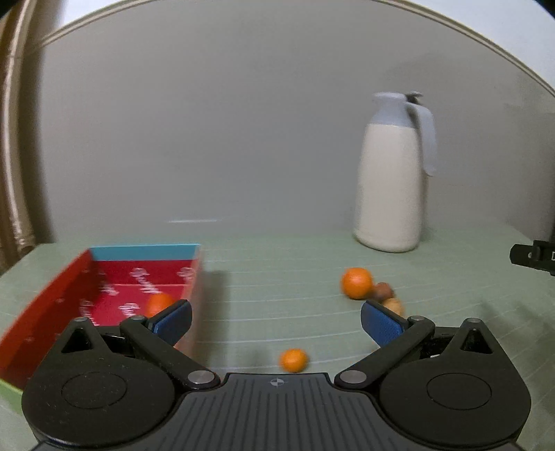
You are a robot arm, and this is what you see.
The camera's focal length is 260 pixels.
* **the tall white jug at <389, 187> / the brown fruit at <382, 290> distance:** 7.2 inches
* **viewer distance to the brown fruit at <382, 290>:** 10.2 inches
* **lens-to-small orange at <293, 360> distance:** 7.5 inches
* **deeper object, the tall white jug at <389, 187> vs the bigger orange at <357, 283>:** the tall white jug
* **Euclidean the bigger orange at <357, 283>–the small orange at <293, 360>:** 5.0 inches
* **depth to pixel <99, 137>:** 16.1 inches
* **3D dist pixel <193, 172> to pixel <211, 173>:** 1.4 inches
